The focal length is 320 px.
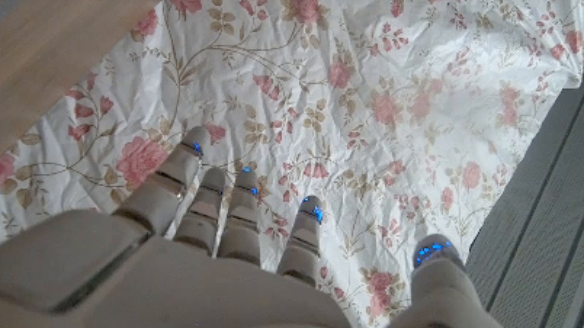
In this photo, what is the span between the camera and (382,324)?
71.0 cm

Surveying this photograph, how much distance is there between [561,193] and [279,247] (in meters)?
1.534

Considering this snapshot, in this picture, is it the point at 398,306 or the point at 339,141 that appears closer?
the point at 339,141

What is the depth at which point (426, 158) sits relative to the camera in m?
0.729

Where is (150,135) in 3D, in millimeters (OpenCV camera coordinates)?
(-225, -41, 504)

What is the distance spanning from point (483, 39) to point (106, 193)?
0.837 m

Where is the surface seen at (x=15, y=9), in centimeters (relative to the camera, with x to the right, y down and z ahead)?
(-20.3, -10.4, 23.2)

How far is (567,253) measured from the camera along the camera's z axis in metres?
1.352

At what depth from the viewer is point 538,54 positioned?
89.8cm

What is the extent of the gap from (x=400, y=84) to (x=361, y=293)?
0.408 meters

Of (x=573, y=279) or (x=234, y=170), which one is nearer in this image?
(x=234, y=170)

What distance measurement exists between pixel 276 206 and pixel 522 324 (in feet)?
4.168

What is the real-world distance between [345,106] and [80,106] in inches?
17.66

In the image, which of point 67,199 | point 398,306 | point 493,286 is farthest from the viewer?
point 493,286

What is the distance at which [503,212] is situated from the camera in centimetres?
164.3

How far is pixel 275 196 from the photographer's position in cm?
58.8

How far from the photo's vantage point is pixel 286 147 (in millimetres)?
597

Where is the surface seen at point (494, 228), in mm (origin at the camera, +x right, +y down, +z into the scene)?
(974, 294, 1620)

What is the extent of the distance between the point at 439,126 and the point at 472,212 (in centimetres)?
23.1

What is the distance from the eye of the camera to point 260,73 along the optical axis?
57.4 centimetres

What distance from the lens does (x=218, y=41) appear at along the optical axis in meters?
0.548

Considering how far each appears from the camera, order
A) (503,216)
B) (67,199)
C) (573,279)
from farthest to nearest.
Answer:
(503,216)
(573,279)
(67,199)

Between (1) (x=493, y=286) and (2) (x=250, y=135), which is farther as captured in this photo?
(1) (x=493, y=286)
